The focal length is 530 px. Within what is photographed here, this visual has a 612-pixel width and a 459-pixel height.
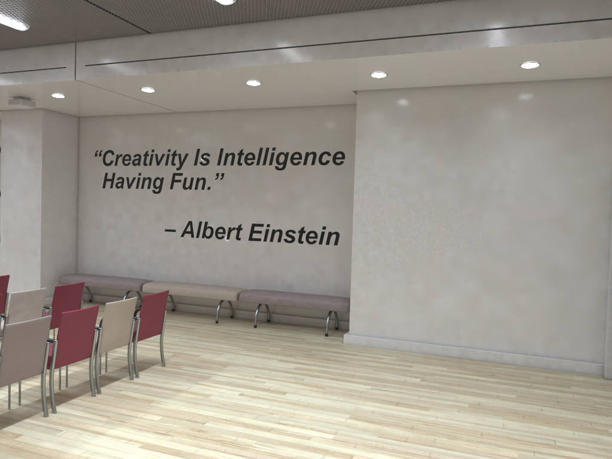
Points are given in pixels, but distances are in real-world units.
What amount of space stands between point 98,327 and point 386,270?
3.76 metres

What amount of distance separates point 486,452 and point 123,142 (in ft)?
26.7

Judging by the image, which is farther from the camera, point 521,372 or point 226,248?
point 226,248

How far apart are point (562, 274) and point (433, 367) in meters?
1.93

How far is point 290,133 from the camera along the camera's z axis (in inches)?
338

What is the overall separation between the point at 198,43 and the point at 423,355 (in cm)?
484

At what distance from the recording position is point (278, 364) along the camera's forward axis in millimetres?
6295

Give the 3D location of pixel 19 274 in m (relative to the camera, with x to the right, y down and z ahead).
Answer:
(-5.21, 0.81, 9.64)

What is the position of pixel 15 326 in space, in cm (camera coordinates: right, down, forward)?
(-227, 76, 414)

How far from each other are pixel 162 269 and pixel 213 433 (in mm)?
5615

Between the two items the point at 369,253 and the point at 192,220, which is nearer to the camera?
the point at 369,253

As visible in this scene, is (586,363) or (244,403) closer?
(244,403)

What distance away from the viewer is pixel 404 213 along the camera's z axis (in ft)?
23.3

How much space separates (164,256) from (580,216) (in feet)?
21.8

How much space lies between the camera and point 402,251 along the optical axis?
7123mm

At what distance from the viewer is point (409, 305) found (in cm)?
710

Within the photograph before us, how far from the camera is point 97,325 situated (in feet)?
26.5

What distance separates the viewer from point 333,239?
27.4ft

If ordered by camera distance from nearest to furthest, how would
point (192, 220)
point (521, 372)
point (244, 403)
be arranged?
point (244, 403) → point (521, 372) → point (192, 220)

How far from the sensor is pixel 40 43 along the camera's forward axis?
7191 mm

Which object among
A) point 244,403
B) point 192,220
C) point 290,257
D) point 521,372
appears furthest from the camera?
point 192,220

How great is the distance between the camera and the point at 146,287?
897 cm

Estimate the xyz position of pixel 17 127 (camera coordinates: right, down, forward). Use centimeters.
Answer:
(-521, -185, 957)
